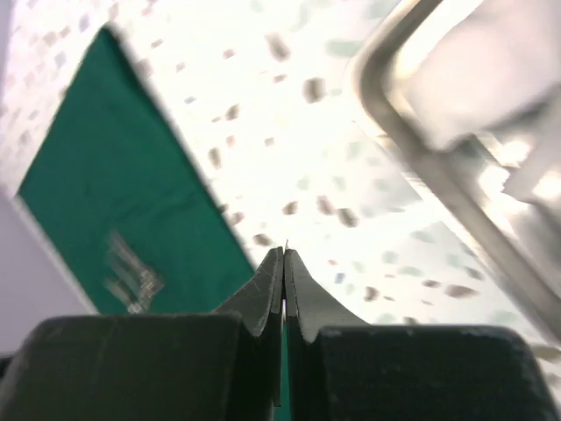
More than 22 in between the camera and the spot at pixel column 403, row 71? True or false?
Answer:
False.
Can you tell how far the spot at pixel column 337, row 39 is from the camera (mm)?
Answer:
That's 246 mm.
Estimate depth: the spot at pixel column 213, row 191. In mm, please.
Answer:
About 391 mm.
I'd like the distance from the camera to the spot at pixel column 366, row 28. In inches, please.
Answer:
About 9.1 in from the camera.
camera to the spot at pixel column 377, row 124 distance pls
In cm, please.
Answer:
I'd estimate 21.3 cm.
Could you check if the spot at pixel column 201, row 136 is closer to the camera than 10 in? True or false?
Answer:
False.
